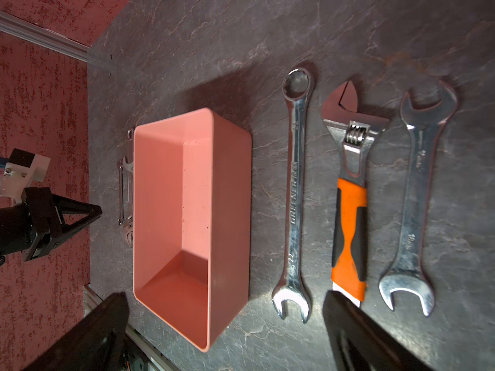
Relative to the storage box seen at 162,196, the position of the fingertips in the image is lower.
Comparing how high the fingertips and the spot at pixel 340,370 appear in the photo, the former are higher.
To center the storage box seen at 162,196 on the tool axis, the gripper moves 9.7 centimeters to the left and 7.5 centimeters down.
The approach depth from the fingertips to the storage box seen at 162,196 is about 22.8 centimeters.
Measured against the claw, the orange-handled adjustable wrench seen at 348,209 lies right.
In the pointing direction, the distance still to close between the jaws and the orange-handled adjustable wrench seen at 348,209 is 10.5 centimeters.
